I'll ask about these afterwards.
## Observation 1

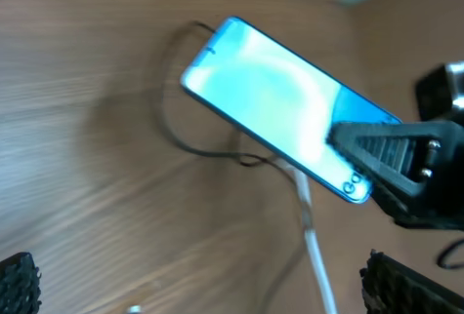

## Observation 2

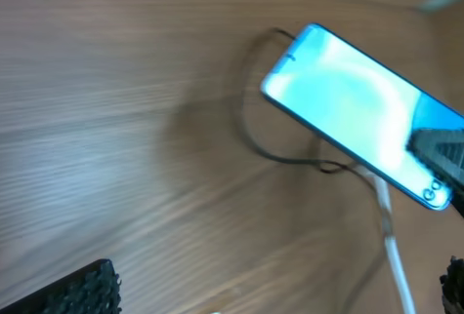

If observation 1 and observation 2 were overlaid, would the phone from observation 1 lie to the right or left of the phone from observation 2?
Left
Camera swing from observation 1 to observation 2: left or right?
Left
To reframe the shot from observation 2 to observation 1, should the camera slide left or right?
Right
